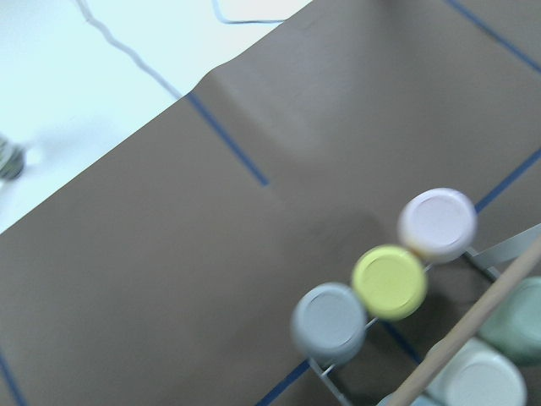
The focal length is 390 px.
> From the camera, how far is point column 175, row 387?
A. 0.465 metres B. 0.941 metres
A. 0.465 metres
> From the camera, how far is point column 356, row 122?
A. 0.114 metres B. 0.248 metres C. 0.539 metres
C. 0.539 metres
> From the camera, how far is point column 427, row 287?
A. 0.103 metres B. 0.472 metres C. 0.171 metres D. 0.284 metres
B. 0.472 metres
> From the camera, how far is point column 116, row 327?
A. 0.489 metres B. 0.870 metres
A. 0.489 metres
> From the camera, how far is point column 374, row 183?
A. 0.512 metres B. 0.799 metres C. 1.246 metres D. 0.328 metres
A. 0.512 metres
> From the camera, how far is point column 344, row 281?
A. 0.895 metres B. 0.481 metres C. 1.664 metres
B. 0.481 metres
